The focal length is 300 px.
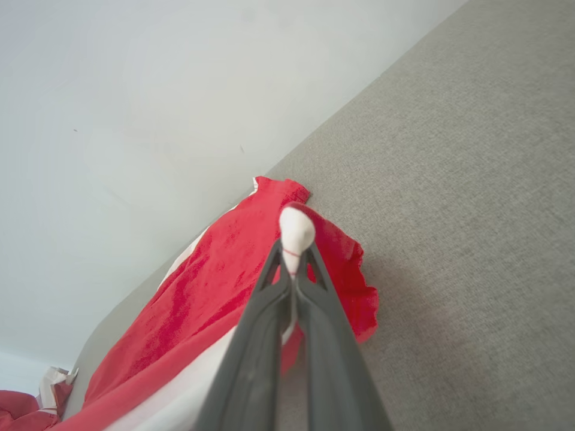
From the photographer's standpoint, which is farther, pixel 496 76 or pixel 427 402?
pixel 496 76

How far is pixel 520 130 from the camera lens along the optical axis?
0.188m

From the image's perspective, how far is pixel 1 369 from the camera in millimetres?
1006

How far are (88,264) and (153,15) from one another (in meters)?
0.588

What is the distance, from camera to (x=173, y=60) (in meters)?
0.513

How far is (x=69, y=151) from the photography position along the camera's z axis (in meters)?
0.588

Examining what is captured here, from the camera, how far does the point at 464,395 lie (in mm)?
125

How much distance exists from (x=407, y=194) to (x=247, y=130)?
42.7 centimetres

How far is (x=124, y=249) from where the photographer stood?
28.69 inches

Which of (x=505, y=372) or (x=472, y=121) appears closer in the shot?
(x=505, y=372)

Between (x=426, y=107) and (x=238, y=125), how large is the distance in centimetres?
38.6

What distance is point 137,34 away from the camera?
49.0cm

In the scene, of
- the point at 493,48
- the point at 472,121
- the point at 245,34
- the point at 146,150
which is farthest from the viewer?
the point at 146,150

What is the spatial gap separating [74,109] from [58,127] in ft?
0.167

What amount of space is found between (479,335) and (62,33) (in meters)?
0.664

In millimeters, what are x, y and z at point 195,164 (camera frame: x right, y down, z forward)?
(-187, -102, 617)

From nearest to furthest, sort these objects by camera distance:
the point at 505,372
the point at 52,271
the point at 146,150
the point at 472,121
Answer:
the point at 505,372 < the point at 472,121 < the point at 146,150 < the point at 52,271

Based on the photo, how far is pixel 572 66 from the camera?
0.189m

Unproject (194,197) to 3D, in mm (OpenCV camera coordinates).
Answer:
(-203, -39, 659)

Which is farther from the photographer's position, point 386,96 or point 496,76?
point 386,96

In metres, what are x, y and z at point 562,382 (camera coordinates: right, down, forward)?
(0.114, 0.069, 0.106)

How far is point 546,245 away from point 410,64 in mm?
280

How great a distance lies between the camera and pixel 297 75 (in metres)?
0.533
